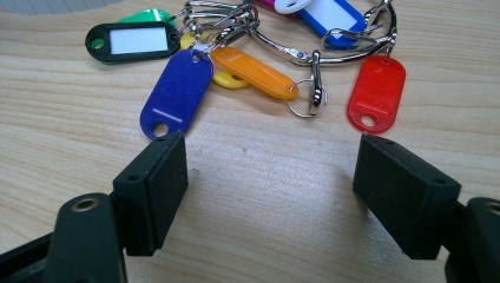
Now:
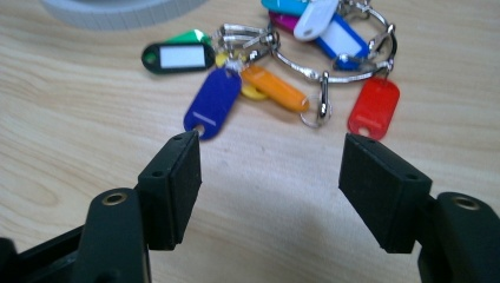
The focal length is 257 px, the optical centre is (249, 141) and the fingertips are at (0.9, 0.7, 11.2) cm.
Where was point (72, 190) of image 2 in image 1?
out of view
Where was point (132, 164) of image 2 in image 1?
[74, 180]
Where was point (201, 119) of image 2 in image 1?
[163, 117]
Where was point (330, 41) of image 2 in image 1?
[319, 15]
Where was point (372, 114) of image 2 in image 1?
[375, 100]
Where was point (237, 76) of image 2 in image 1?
[208, 61]
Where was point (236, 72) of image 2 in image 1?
[206, 57]
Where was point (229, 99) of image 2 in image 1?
[198, 90]
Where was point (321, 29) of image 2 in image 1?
[306, 0]
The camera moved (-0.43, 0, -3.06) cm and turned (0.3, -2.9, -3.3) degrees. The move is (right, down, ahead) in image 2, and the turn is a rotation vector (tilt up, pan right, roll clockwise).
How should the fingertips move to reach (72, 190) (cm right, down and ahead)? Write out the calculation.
Match in image 1: out of view, so can't triangulate
Depth ≈ 13.4 cm
Right of the camera = (x - centre x) * depth / focal length = (72 - 249) * 13.4 / 257 = -9.2 cm
Down from the camera = (y - centre y) * depth / focal length = (190 - 141) * 13.4 / 257 = 2.6 cm
Offset = (right, down, depth) - fingertips = (-9.2, 2.6, 13.4) - (0.9, 0.7, 11.2) = (-10.1, 1.9, 2.2) cm
Between the fingers? no
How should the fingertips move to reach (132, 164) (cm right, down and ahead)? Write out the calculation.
Match in image 1: (74, 180)
Lens distortion: small
With the camera's turn undone = (74, 180) rotated by (-0.3, 2.9, 3.3) degrees = (90, 171)
Disparity in x = 90 - 132 = -42 px
Pixels from centre = 90 - 249 = -159 px
Depth = (focal length * move right - pixels from centre * move ahead) / disparity = (257 * (-0.43) - (-159) * (-3.06)) / (-42) = (-110.51 - 486.54) / (-42) = -597.05 / (-42) = 14.2 cm
Right of the camera = (x - centre x) * depth / focal length = (132 - 249) * 14.2 / 257 = -6.5 cm
Down from the camera = (y - centre y) * depth / focal length = (164 - 141) * 14.2 / 257 = 1.3 cm
Offset = (right, down, depth) - fingertips = (-6.5, 1.3, 14.2) - (0.9, 0.7, 11.2) = (-7.4, 0.6, 3.0) cm
Between the fingers? no
